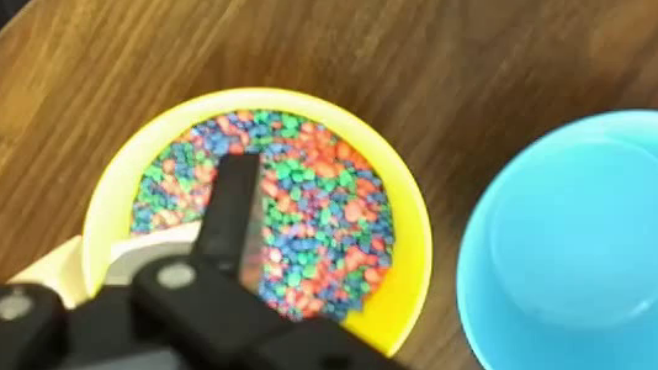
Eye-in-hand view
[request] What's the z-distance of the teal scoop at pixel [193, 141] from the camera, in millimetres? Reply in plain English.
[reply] I don't see the teal scoop anywhere in the frame.
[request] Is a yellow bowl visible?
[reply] Yep
